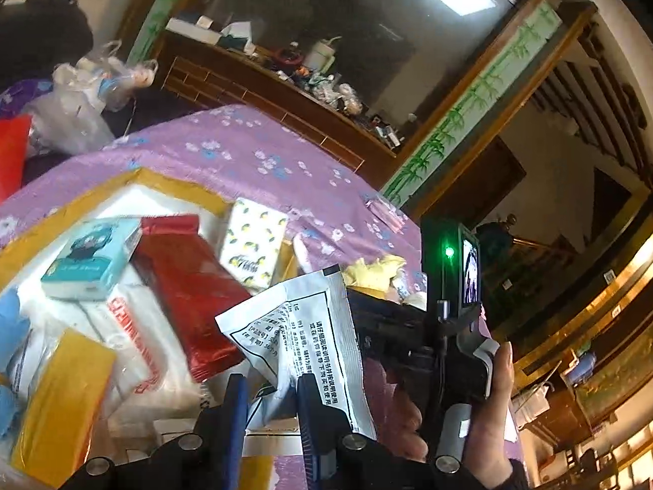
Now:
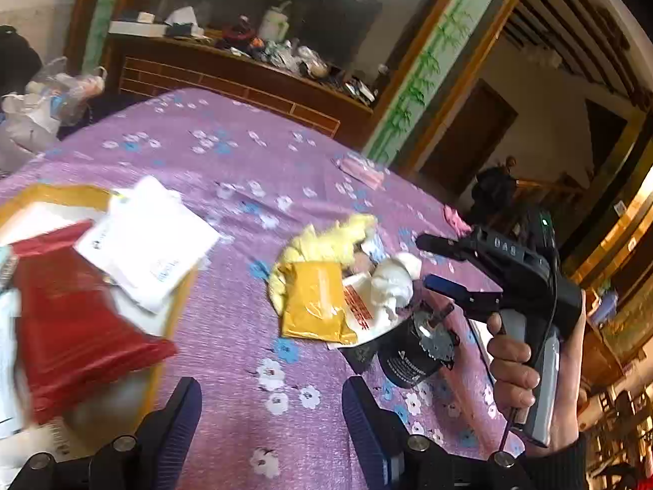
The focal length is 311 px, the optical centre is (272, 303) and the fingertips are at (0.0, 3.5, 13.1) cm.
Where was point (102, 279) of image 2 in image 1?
[226, 270]
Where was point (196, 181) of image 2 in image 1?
[270, 201]
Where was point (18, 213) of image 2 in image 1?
[120, 190]
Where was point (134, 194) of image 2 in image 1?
[251, 206]
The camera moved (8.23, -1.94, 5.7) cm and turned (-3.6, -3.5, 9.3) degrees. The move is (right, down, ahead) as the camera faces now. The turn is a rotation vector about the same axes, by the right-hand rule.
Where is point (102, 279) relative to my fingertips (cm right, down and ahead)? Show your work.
In image 1: (226, 270)
Lens distortion: too large to triangulate
Depth by eye ≈ 17.9 cm
Right of the camera ≈ -11.0 cm
Down from the camera ≈ -1.6 cm
From the fingertips = (right, down, depth) − fingertips = (-11.0, -1.6, 17.9) − (0.0, 3.5, 13.1) = (-11.0, -5.1, 4.8) cm
Would the fingertips close on that exact spot? no
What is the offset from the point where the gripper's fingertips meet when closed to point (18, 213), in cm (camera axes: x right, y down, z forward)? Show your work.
In image 1: (120, 190)
Lens distortion: too large to triangulate
Depth by eye ≈ 20.0 cm
Right of the camera ≈ -22.8 cm
Down from the camera ≈ -8.1 cm
From the fingertips = (right, down, depth) − fingertips = (-22.8, -8.1, 20.0) − (0.0, 3.5, 13.1) = (-22.8, -11.6, 6.9) cm
Would the fingertips close on that exact spot? no
